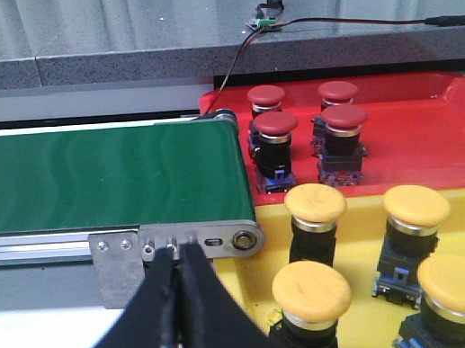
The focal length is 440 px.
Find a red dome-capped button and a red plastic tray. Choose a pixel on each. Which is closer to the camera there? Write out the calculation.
Red dome-capped button: at (270, 122), depth ~ 38.5 cm
Red plastic tray: at (414, 129), depth ~ 50.6 cm
Depths: 38.5 < 50.6
Answer: red dome-capped button
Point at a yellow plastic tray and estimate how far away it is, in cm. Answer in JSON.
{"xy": [368, 327], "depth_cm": 28.8}
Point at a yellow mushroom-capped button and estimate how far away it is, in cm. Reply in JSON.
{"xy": [312, 291], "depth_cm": 22.1}
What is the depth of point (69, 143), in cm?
40.0
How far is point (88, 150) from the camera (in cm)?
38.5
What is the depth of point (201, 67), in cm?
54.9
